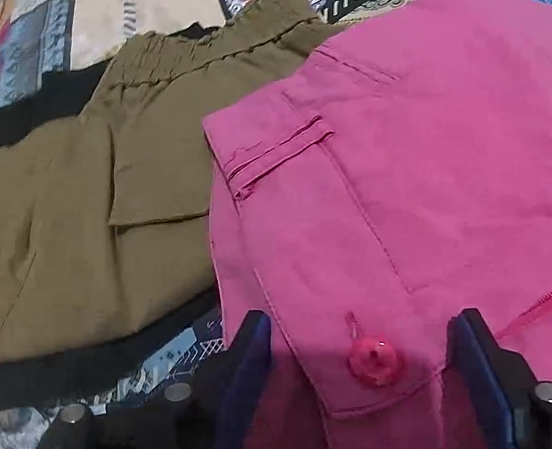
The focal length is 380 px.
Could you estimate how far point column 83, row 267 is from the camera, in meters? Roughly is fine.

0.19

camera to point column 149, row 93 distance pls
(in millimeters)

238

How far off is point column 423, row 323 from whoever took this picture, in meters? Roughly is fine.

0.10

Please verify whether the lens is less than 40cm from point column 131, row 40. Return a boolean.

true

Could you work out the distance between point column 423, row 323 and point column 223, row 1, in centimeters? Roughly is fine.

37

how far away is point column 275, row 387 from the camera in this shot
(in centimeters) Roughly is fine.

11

